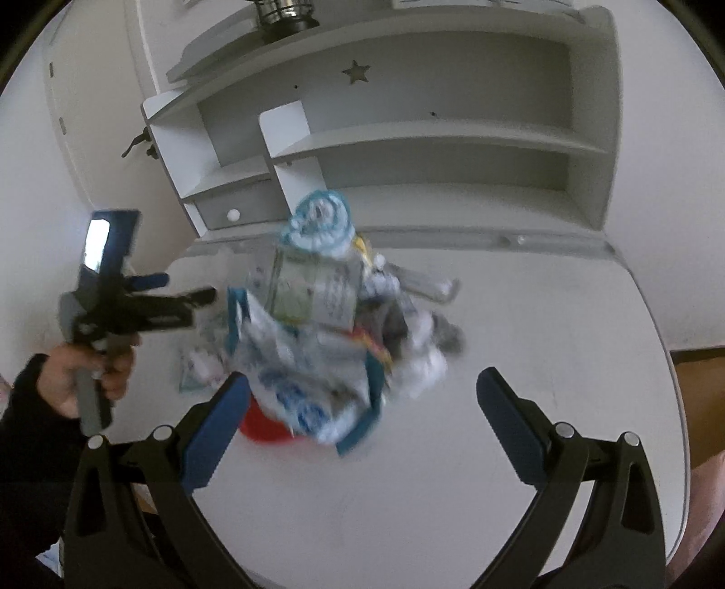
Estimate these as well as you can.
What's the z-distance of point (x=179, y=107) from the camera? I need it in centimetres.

34.6

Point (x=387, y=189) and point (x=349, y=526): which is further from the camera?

point (x=387, y=189)

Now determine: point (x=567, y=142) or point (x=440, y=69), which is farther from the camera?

point (x=440, y=69)

